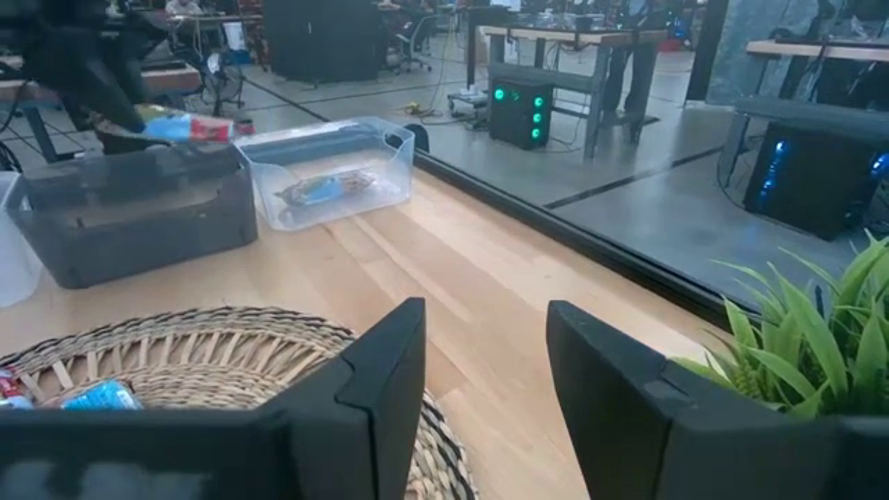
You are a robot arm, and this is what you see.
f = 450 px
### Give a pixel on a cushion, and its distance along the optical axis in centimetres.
No cushion in view.

